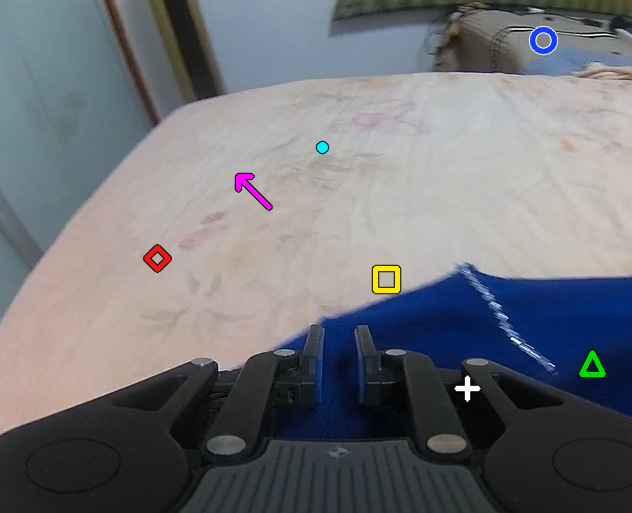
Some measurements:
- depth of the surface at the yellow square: 9.6 in
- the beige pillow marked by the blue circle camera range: 25.7 in
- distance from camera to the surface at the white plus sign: 3.3 in
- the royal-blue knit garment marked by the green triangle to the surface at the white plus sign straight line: 5.6 in
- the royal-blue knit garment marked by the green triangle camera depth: 6.4 in
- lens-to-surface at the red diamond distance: 12.2 in
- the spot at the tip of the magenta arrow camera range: 14.7 in
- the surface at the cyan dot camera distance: 15.0 in
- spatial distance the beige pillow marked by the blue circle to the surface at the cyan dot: 27.7 in
